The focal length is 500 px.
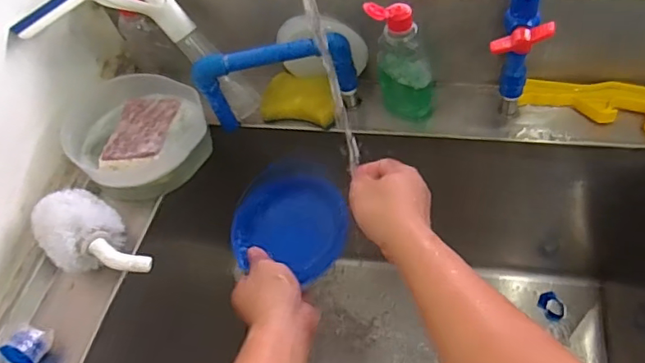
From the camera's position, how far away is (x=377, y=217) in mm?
458

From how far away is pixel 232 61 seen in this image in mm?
579

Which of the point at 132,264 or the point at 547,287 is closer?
the point at 132,264

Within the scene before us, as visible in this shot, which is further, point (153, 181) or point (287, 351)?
point (153, 181)

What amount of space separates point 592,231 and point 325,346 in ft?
1.663

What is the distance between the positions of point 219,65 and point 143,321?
33.7 centimetres

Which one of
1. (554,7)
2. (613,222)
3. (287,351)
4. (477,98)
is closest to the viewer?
(287,351)

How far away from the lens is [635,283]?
77.9cm

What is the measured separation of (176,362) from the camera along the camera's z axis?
2.351 feet

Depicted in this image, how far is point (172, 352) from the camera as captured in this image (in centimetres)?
71.5

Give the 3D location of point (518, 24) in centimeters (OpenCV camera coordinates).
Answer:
(20.1, -16.1, 48.0)

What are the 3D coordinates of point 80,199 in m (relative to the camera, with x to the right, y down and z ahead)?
(-0.248, 0.016, 0.581)

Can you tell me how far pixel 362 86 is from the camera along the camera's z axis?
0.705 metres

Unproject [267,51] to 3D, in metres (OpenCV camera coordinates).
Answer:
(-0.059, -0.148, 0.574)

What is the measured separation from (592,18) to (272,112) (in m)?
0.410

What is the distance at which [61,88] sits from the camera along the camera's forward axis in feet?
2.104

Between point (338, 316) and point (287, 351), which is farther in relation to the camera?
point (338, 316)

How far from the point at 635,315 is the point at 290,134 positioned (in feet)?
2.003

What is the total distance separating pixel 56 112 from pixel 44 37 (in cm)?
8.5

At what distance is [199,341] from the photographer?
743 mm

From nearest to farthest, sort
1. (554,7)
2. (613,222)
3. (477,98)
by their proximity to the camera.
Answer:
(554,7)
(477,98)
(613,222)

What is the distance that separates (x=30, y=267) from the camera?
602 millimetres

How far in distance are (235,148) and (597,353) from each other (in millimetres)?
651
